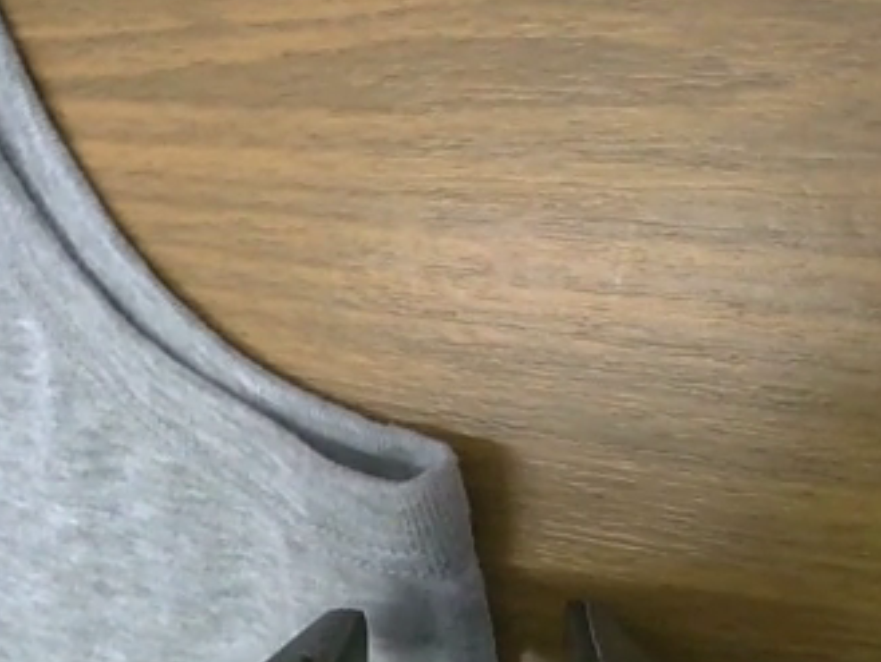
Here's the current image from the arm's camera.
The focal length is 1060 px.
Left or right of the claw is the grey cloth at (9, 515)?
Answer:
left
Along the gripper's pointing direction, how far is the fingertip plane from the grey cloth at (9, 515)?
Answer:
5.0 centimetres
